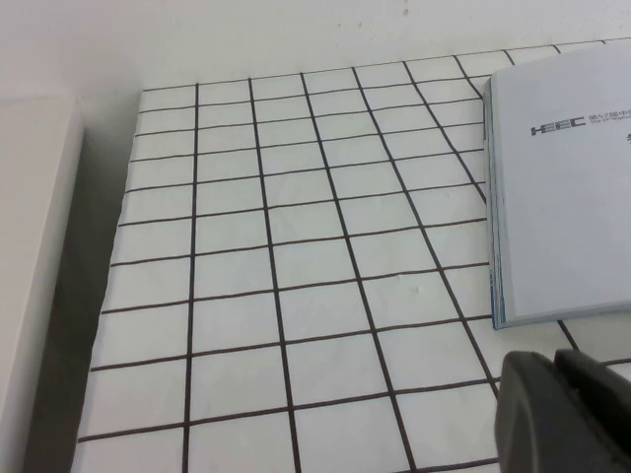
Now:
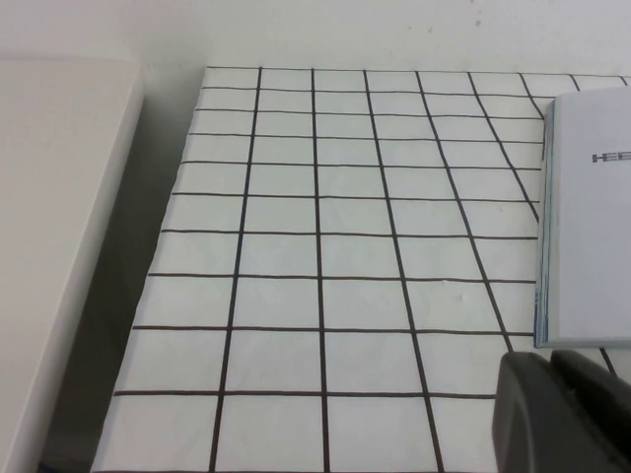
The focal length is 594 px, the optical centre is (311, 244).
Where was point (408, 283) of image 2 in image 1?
[364, 282]
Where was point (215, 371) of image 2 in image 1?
[178, 401]
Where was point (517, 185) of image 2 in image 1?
[461, 168]
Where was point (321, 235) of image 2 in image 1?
[274, 246]
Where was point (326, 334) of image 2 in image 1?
[288, 347]
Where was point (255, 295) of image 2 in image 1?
[213, 317]
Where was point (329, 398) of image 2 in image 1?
[296, 412]
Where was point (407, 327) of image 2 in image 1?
[367, 327]
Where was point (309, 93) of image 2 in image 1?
[248, 103]
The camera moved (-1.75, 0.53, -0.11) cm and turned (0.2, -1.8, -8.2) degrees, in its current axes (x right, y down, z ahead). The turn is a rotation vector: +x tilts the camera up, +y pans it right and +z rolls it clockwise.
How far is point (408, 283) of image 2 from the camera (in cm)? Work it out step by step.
Same point in image 1: (364, 282)
Lens distortion: small
Without the rotation = (364, 282) rotated by (-0.2, 1.8, 8.2) degrees = (377, 293)
Disparity in x = 377 - 408 = -31 px
Pixels from centre = 377 - 311 = 66 px
Depth = (focal length * move right - pixels from centre * move ahead) / disparity = (594 * (-1.75) - 66 * (-0.11)) / (-31) = (-1039.5 - (-7.26)) / (-31) = -1032.24 / (-31) = 33.3 cm
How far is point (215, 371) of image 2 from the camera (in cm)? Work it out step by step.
Same point in image 1: (178, 401)
Lens distortion: small
Without the rotation = (178, 401) rotated by (-0.2, 1.8, 8.2) degrees = (176, 383)
Disparity in x = 176 - 215 = -39 px
Pixels from centre = 176 - 311 = -135 px
Depth = (focal length * move right - pixels from centre * move ahead) / disparity = (594 * (-1.75) - (-135) * (-0.11)) / (-39) = (-1039.5 - 14.85) / (-39) = -1054.35 / (-39) = 27.0 cm
